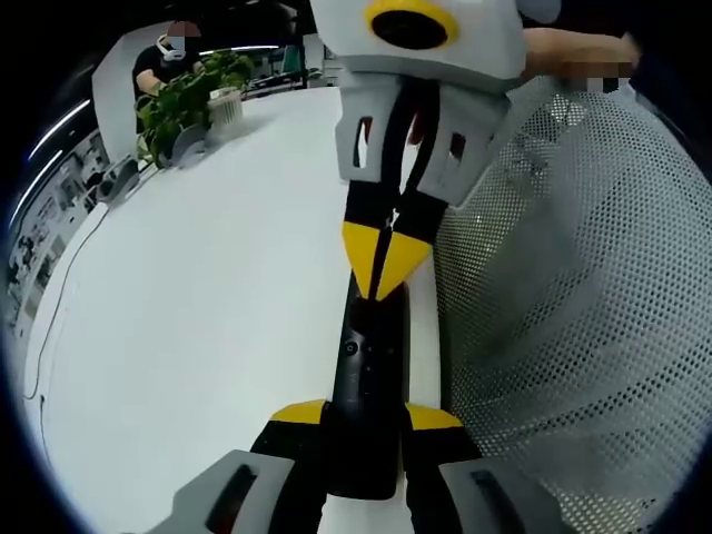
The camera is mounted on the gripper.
I want to know how far the point at (284,338) is from the camera.

14.8 centimeters.

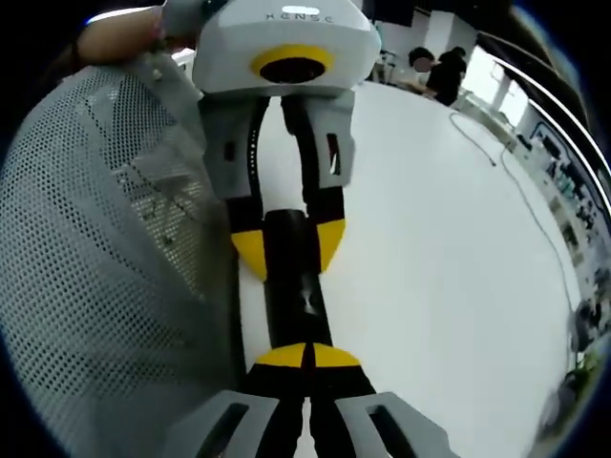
I want to know how far the point at (470,304) is from the camera.

15.6 centimeters.

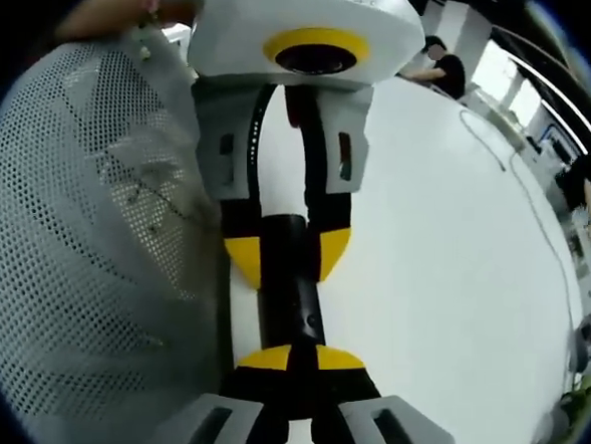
I want to know how far the remote @ (290,305) is from the camera.

13.4 centimeters.

